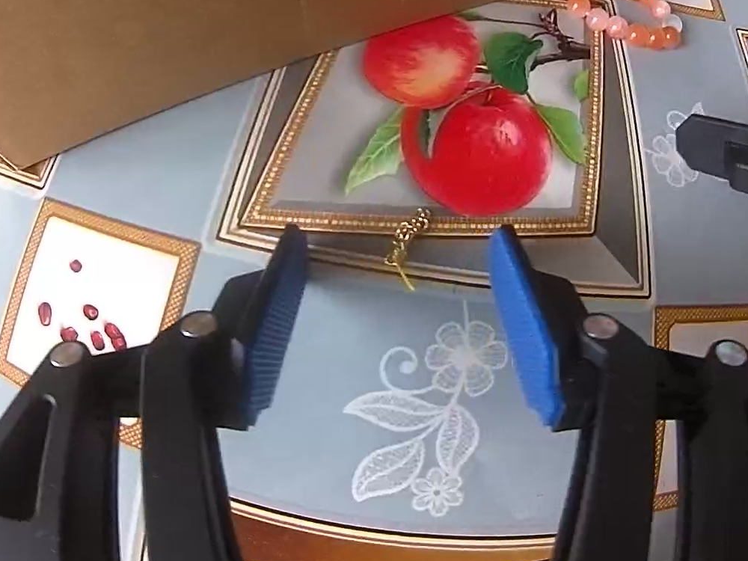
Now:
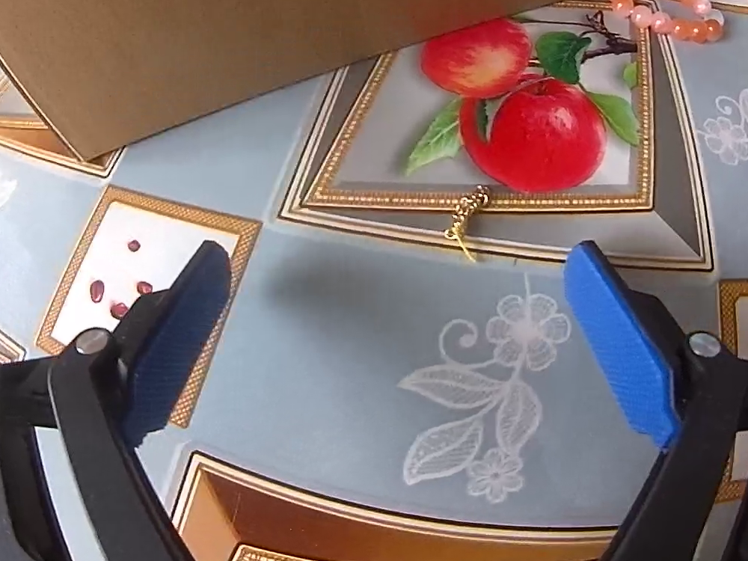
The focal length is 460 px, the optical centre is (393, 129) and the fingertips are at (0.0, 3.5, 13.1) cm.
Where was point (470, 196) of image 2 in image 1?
[410, 220]
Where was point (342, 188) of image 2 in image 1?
[280, 208]
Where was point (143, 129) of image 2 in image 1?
[77, 135]
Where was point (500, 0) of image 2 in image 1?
out of view
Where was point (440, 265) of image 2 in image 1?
[379, 291]
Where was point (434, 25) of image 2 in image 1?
[379, 22]
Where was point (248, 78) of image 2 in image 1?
[183, 80]
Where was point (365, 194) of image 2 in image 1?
[303, 215]
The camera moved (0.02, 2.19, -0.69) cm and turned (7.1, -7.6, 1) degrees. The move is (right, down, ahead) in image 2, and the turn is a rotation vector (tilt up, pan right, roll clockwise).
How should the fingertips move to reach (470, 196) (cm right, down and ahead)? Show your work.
Match in image 1: (410, 220)
Lens distortion: small
Without the rotation = (410, 220) rotated by (-7.1, 7.6, -1) degrees = (476, 282)
Shift in y = 282 - 196 = 86 px
Pixels from centre = 282 - 129 = 153 px
Depth = (focal length × move down - pixels from centre × move ahead) / shift = (460 × 2.19 - 153 × (-0.69)) / 86 = (1007.4 - (-105.57)) / 86 = 1112.97 / 86 = 12.9 cm
Right of the camera = (x - centre x) × depth / focal length = (470 - 393) × 12.9 / 460 = 2.2 cm
Down from the camera = (y - centre y) × depth / focal length = (196 - 129) × 12.9 / 460 = 1.9 cm
Offset = (right, down, depth) - fingertips = (2.2, 1.9, 12.9) - (0.0, 3.5, 13.1) = (2.2, -1.6, -0.2) cm
Is that point where the fingertips would close? maybe
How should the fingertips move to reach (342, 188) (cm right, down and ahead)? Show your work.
Match in image 1: (280, 208)
Lens distortion: small
Without the rotation = (280, 208) rotated by (-7.1, 7.6, -1) degrees = (343, 267)
Shift in y = 267 - 188 = 79 px
Pixels from centre = 267 - 129 = 138 px
Depth = (focal length × move down - pixels from centre × move ahead) / shift = (460 × 2.19 - 138 × (-0.69)) / 79 = (1007.4 - (-95.22)) / 79 = 1102.62 / 79 = 14.0 cm
Right of the camera = (x - centre x) × depth / focal length = (342 - 393) × 14.0 / 460 = -1.6 cm
Down from the camera = (y - centre y) × depth / focal length = (188 - 129) × 14.0 / 460 = 1.8 cm
Offset = (right, down, depth) - fingertips = (-1.6, 1.8, 14.0) - (0.0, 3.5, 13.1) = (-1.6, -1.7, 0.9) cm
Is that point where the fingertips would close? maybe
